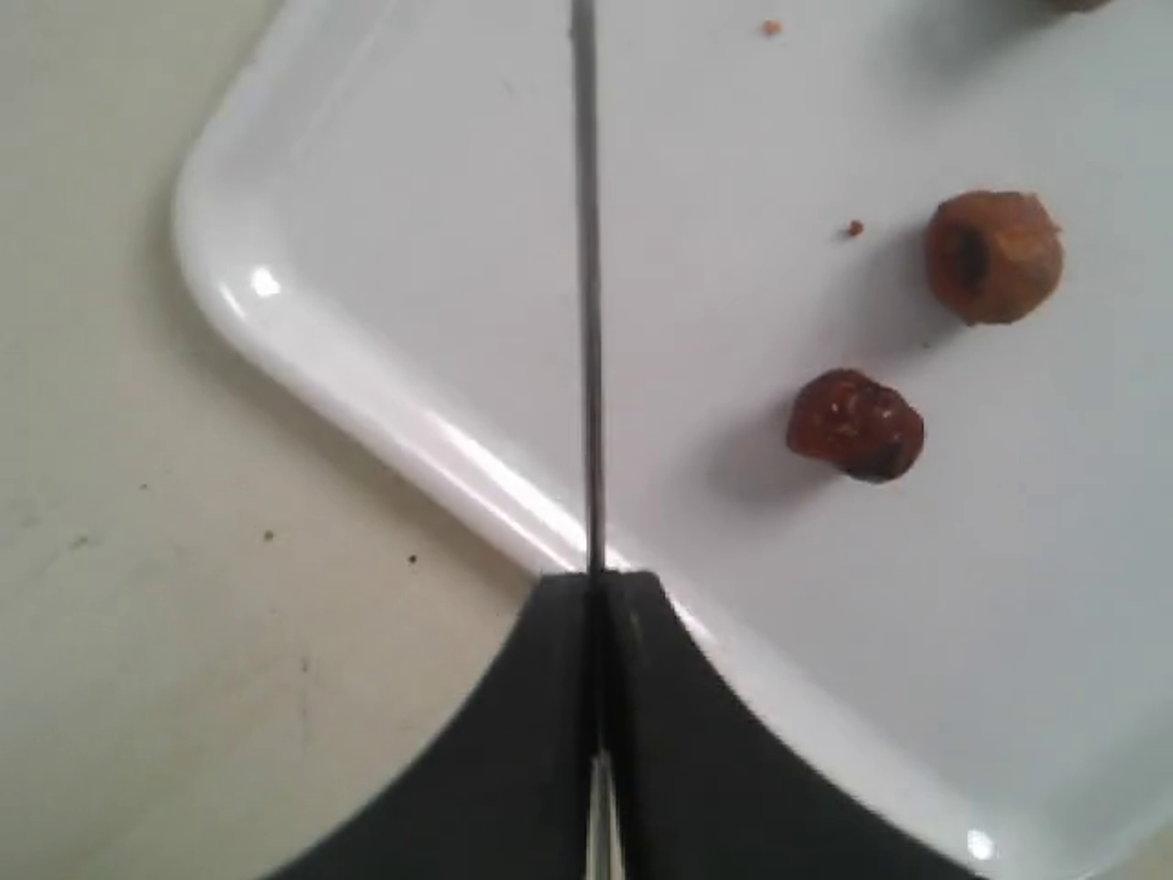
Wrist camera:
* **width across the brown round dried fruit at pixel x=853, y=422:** 0.026 meters
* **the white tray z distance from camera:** 0.192 meters
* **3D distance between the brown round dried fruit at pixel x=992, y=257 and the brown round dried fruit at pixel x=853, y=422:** 0.039 meters
